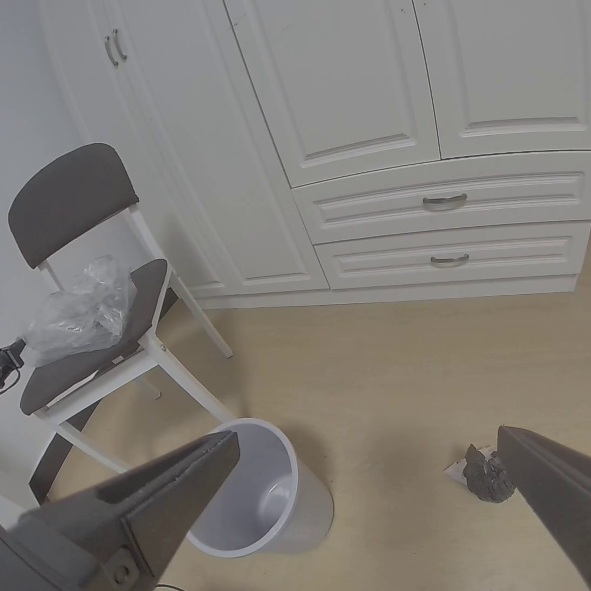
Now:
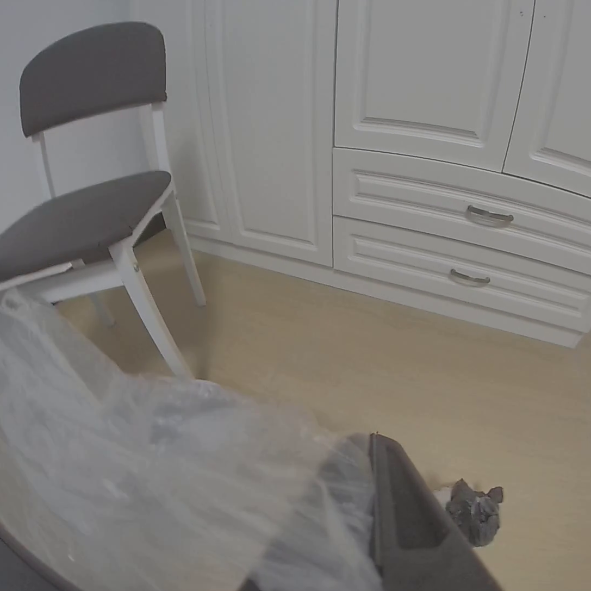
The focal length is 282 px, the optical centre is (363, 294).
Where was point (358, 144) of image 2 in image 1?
[310, 179]
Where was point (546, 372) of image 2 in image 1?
[549, 322]
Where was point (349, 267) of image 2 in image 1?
[343, 283]
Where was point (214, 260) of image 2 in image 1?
[228, 313]
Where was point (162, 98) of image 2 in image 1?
[135, 200]
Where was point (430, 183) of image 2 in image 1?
[383, 191]
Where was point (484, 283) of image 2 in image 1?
[465, 260]
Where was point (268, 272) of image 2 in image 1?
[278, 309]
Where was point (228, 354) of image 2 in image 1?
[263, 392]
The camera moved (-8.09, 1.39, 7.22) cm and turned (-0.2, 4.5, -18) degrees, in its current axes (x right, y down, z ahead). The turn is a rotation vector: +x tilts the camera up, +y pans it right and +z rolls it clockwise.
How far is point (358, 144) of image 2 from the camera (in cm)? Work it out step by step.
Same point in image 1: (310, 179)
Lens distortion: too large to triangulate
Depth by eye ≈ 62.0 cm
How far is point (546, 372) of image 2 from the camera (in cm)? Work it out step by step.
Same point in image 1: (549, 322)
Lens distortion: too large to triangulate
Depth by eye ≈ 68.1 cm
